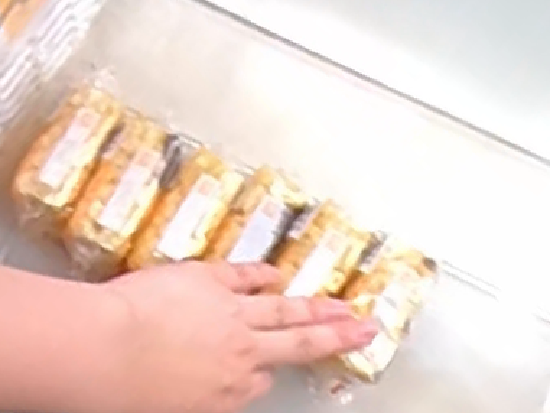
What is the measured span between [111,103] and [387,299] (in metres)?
0.180

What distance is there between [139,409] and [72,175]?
153 mm

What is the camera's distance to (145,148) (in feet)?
1.569

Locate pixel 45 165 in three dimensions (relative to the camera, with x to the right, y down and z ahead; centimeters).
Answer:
(-11.9, -2.1, 46.6)

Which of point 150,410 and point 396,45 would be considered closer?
point 150,410

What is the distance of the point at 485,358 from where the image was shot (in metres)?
0.524

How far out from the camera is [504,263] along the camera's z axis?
55.0 centimetres

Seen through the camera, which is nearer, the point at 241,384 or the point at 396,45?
the point at 241,384

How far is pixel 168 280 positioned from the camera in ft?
1.274

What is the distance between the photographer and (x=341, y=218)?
478 mm

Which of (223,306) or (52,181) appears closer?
(223,306)

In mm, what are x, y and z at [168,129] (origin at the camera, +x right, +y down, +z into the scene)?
(-57, -41, 481)

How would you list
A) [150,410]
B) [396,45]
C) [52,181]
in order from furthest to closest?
[396,45], [52,181], [150,410]

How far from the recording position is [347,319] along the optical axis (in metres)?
0.455

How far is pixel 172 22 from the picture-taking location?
508 mm

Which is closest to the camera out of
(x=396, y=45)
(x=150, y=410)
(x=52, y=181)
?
(x=150, y=410)

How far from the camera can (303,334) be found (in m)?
0.435

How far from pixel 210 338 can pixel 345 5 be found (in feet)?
1.080

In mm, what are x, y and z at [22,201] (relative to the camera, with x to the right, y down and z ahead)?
(-128, -3, 454)

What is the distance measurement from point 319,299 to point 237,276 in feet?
0.168

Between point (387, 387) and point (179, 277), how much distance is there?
6.88 inches

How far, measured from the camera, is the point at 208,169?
19.11 inches

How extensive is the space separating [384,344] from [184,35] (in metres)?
0.202
